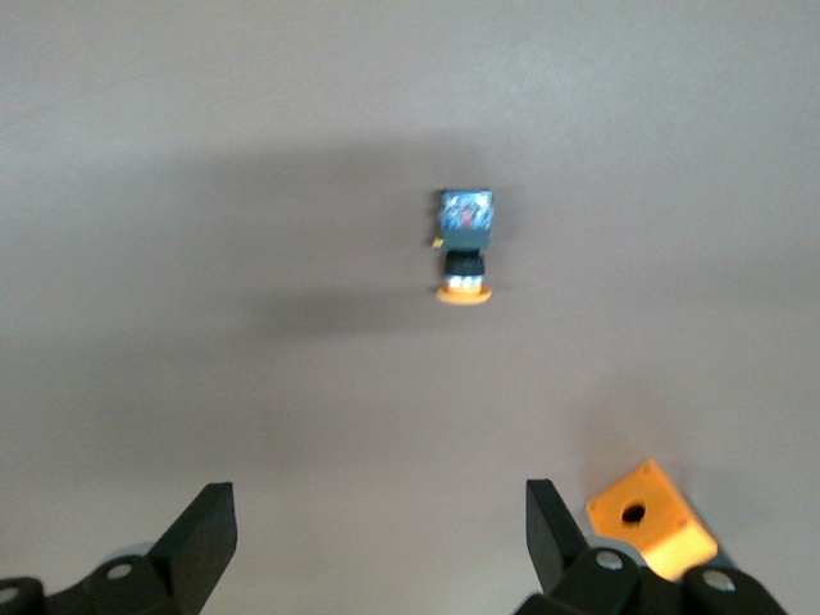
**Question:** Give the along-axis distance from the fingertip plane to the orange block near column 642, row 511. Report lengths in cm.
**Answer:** Approx. 22 centimeters.

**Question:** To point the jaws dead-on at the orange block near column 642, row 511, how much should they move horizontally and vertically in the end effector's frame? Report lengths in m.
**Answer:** Right by 0.20 meters; down by 0.13 meters.

